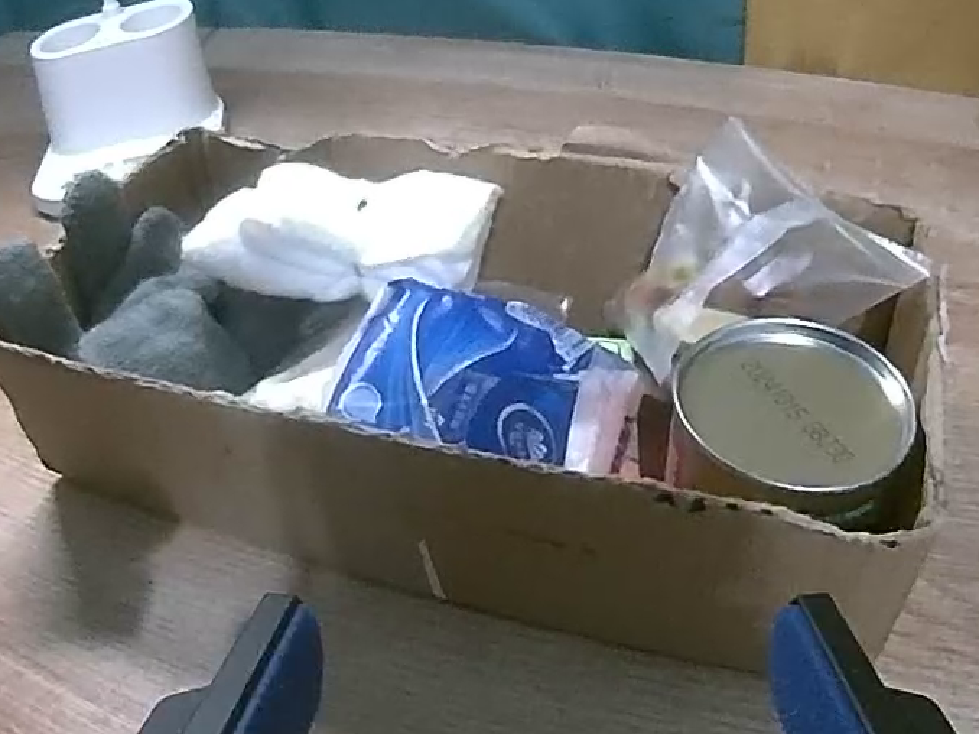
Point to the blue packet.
(472,369)
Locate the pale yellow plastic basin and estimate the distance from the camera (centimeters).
This image doesn't seem to have a pale yellow plastic basin in it.
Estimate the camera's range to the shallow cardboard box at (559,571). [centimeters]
The distance from the camera to the shallow cardboard box at (559,571) is 19.8 centimetres.
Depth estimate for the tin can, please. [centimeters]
The range from the camera to the tin can is 18.5 centimetres.
